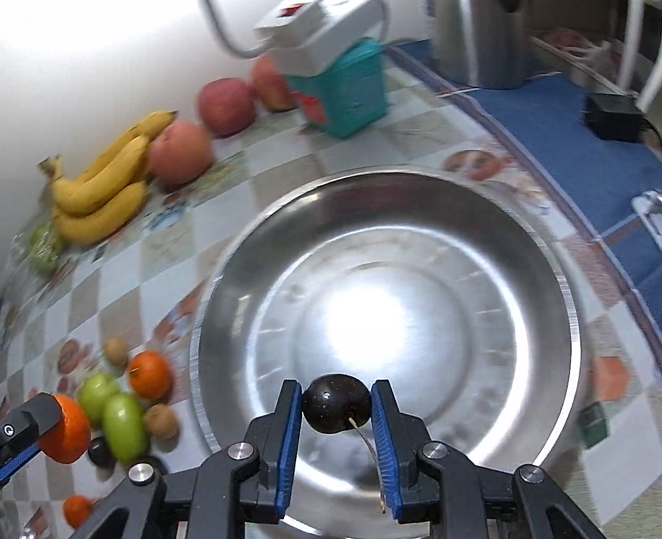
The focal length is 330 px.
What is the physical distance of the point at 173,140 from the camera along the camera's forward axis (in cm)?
29.8

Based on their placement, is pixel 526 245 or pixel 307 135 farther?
pixel 307 135

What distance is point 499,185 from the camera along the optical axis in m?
0.23

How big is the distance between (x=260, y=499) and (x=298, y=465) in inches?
4.79

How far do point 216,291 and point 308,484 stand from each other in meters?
0.14

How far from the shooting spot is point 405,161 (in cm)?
26.8

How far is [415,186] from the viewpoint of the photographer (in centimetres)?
21.7

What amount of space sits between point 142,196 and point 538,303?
396mm

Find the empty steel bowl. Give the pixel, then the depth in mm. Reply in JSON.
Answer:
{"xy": [536, 271], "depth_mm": 168}

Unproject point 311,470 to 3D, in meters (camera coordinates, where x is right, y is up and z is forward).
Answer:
(-0.011, -0.116, 0.163)

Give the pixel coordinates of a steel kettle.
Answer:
(485, 9)

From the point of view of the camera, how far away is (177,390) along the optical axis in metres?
0.21

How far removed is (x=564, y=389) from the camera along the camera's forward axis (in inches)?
4.98

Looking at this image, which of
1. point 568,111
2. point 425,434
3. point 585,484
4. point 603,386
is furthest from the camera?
point 568,111

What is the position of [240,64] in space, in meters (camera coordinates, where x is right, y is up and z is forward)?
(-0.122, 0.284, 0.372)

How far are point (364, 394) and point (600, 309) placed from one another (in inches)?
6.94

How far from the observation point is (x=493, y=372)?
0.547 ft

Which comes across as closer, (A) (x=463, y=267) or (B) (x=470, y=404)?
(B) (x=470, y=404)

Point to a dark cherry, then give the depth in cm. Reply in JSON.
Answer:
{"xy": [336, 402], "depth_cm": 11.0}

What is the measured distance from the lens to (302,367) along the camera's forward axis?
20.0 centimetres
